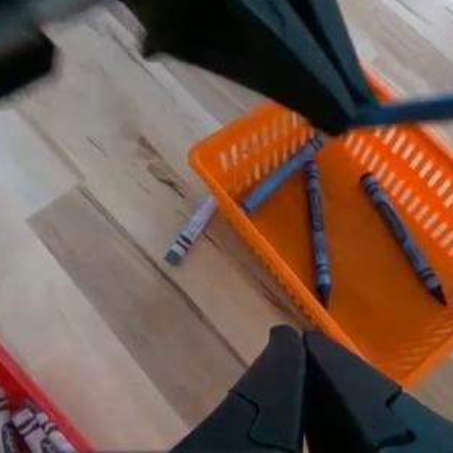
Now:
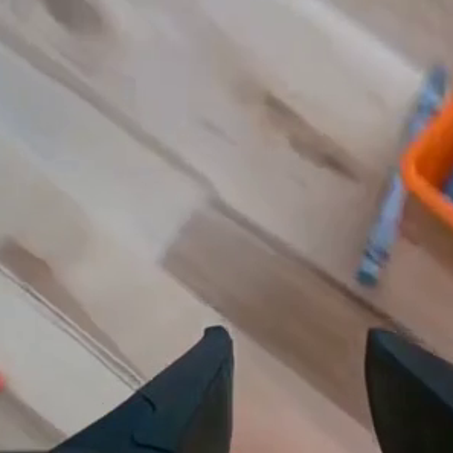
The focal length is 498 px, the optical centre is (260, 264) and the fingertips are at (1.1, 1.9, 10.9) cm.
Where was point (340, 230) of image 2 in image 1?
[163, 225]
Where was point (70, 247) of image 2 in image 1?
out of view
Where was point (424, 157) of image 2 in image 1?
[208, 155]
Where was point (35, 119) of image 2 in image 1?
out of view
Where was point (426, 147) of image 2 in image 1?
[209, 147]
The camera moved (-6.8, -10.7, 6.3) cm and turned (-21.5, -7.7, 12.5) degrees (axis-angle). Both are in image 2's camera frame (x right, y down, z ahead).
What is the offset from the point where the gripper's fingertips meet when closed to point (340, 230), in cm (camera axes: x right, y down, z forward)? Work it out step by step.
In image 1: (163, 225)
Lens distortion: small
Without the rotation = (163, 225) rotated by (21.5, 7.7, -12.5) degrees = (197, 43)
Disparity in y = 43 − 230 = -187 px
Pixels from centre = 43 − 264 = -221 px
Depth = (focal length × move down − pixels from centre × move ahead) / disparity = (498 × (-10.7) − (-221) × 6.3) / (-187) = (-5328.6 − (-1392.3)) / (-187) = -3936.3 / (-187) = 21.0 cm
Right of the camera = (x − centre x) × depth / focal length = (340 − 260) × 21.0 / 498 = 3.4 cm
Down from the camera = (y − centre y) × depth / focal length = (230 − 264) × 21.0 / 498 = -1.4 cm
Offset = (right, down, depth) − fingertips = (3.4, -1.4, 21.0) − (1.1, 1.9, 10.9) = (2.3, -3.3, 10.1) cm
Between the fingers? no
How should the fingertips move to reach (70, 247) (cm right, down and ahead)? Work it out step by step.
In image 1: out of view, so can't triangulate
Depth by eye ≈ 22.1 cm
Right of the camera = (x − centre x) × depth / focal length = (70 − 260) × 22.1 / 498 = -8.4 cm
Down from the camera = (y − centre y) × depth / focal length = (247 − 264) × 22.1 / 498 = -0.8 cm
Offset = (right, down, depth) − fingertips = (-8.4, -0.8, 22.1) − (1.1, 1.9, 10.9) = (-9.5, -2.7, 11.2) cm
Between the fingers? no
